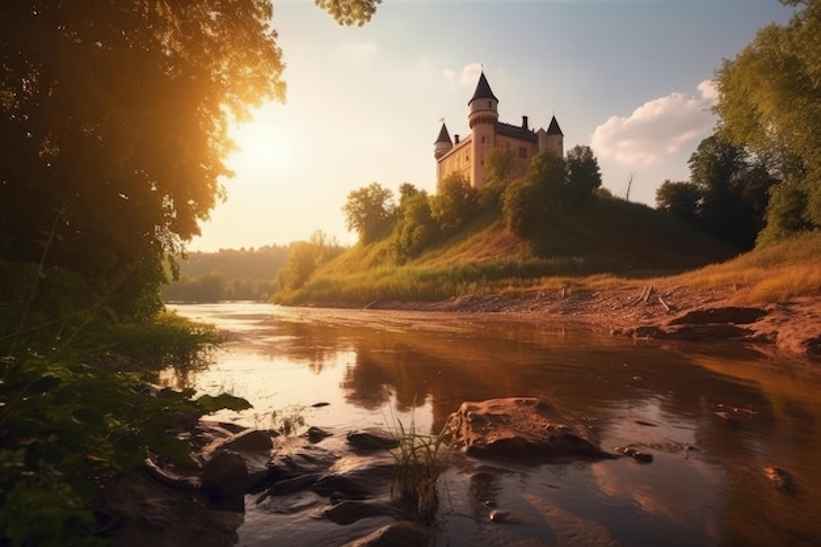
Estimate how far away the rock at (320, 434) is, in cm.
666.4
